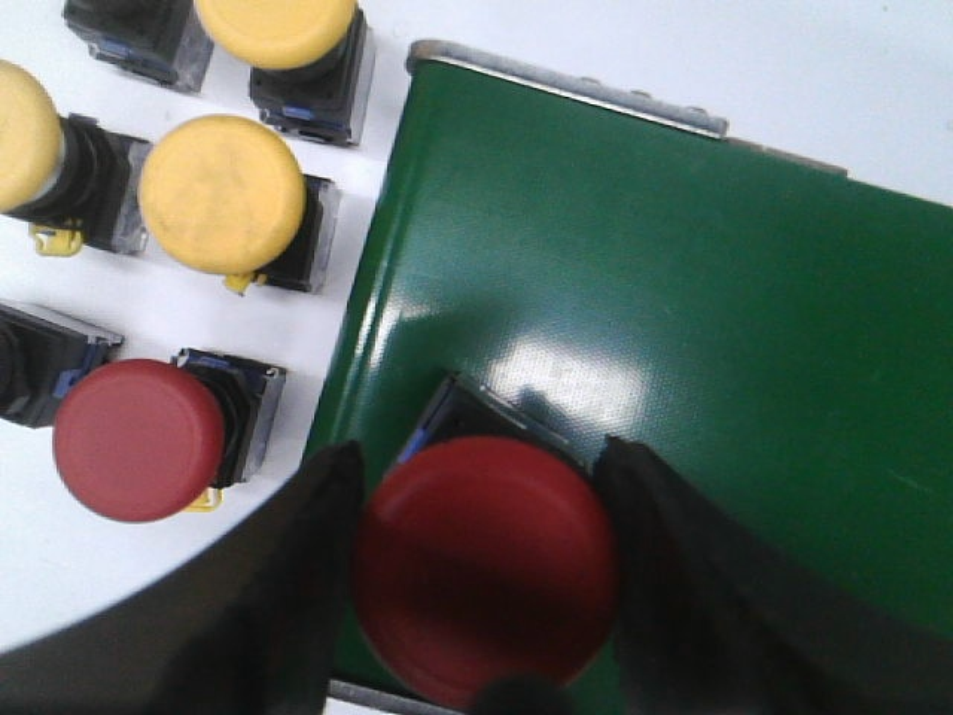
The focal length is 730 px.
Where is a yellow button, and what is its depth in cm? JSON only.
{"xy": [224, 182], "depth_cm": 17.3}
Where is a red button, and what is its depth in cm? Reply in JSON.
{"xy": [140, 428], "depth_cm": 17.0}
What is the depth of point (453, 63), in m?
0.181
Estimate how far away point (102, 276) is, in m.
0.246
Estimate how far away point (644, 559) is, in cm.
10.0
